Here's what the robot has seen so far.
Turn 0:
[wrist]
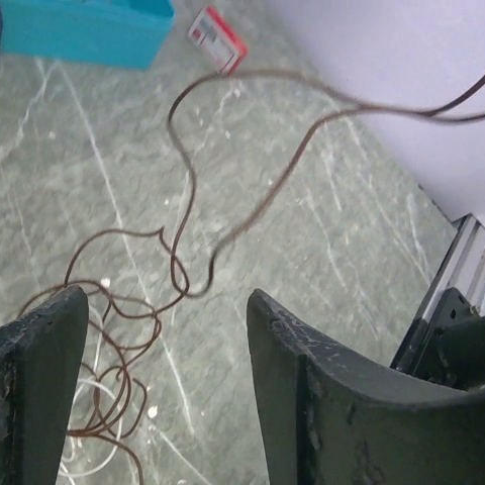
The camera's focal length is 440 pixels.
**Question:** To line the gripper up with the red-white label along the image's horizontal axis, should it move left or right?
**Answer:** right

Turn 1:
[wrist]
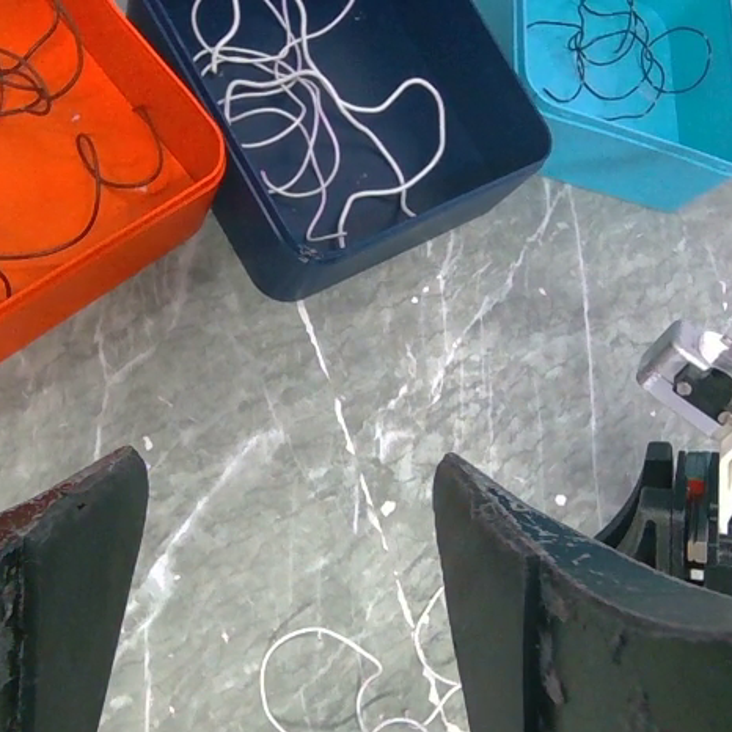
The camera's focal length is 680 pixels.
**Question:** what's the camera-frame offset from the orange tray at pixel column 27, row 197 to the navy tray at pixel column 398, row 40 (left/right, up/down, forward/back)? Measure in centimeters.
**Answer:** right 19 cm, up 13 cm, forward 10 cm

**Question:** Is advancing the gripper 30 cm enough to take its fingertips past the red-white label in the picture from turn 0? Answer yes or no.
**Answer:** no

